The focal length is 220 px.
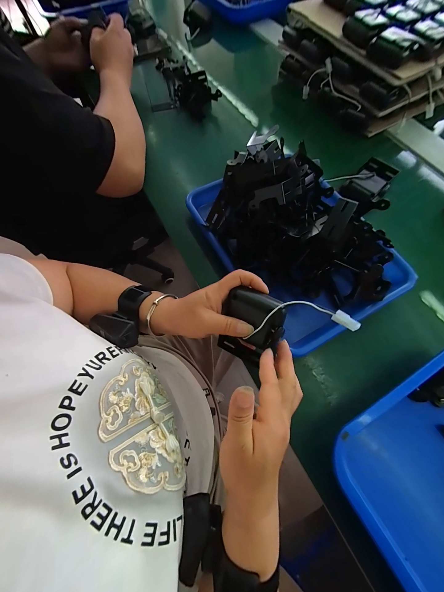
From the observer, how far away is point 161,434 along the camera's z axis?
0.757 ft

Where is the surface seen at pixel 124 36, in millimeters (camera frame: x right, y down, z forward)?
(-213, -568, 487)

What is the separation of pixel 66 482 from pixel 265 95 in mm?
1359

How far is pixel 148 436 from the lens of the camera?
22.2cm

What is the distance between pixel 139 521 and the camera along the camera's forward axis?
0.585ft

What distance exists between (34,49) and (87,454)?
974mm

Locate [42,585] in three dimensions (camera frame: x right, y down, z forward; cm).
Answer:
(-10.3, 16.5, 12.7)

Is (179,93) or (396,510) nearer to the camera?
(396,510)

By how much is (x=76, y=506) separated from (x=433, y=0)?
3.216 feet

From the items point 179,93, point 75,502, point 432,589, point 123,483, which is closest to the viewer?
point 75,502

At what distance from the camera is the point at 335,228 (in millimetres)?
294

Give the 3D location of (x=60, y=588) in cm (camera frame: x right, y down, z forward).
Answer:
(-9.5, 17.2, 13.1)

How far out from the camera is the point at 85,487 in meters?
0.16

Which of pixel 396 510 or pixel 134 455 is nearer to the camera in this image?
pixel 134 455

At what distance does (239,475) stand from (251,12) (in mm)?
1176

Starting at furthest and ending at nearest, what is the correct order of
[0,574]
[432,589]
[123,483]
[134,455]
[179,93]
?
[179,93] → [432,589] → [134,455] → [123,483] → [0,574]

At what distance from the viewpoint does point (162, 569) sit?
0.17 metres

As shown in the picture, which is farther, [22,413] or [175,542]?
[175,542]

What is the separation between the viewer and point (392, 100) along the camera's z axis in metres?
0.44

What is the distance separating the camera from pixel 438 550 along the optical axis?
0.25 m

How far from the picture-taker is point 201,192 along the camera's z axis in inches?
15.73

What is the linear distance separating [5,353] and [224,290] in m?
0.20

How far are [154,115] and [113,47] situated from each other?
0.434ft
